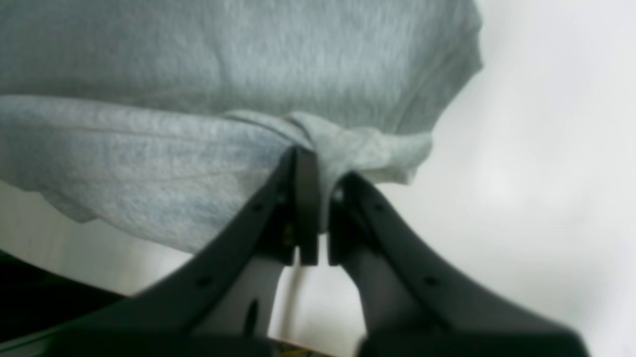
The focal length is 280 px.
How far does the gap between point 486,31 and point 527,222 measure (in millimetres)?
116

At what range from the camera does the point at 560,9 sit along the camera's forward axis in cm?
16.0

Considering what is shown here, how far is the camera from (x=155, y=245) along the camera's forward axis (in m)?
0.244

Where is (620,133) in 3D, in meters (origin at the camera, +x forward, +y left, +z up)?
(0.148, -0.163, 0.024)

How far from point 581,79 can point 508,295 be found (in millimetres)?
129

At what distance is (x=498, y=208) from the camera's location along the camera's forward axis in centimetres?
16.4

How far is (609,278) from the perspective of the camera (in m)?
0.146

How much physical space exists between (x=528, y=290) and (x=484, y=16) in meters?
0.164

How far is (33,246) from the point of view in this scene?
0.300 meters

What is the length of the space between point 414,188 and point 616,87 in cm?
11.9

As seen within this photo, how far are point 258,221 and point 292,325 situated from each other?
15.6 cm

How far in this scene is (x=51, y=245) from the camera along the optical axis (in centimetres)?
28.9

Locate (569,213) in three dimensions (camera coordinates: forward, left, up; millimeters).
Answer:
(153, -139, -20)

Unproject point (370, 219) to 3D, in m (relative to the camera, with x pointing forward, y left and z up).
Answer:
(0.079, -0.015, -0.011)

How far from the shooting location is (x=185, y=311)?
50 mm

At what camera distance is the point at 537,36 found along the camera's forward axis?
0.162 m

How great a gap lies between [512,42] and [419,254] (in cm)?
16.8

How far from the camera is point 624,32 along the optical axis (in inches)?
5.91
